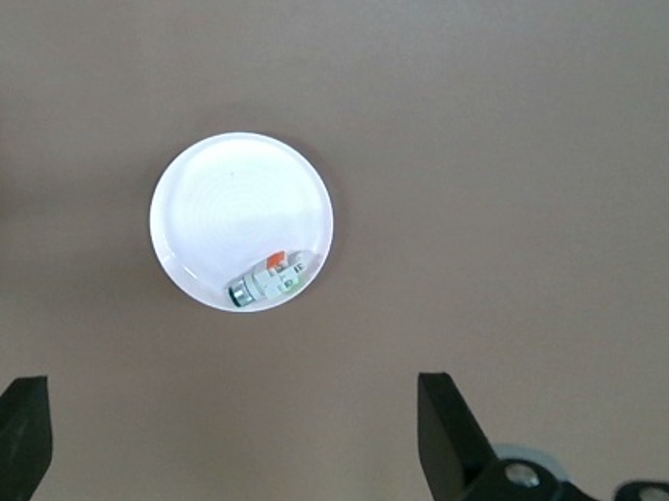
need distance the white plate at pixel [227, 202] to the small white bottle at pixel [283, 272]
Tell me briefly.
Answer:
I get 9.0 centimeters.
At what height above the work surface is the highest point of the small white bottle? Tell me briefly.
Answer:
It reaches 2.9 centimeters.
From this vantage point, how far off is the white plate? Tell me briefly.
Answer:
Its depth is about 63.5 centimeters.
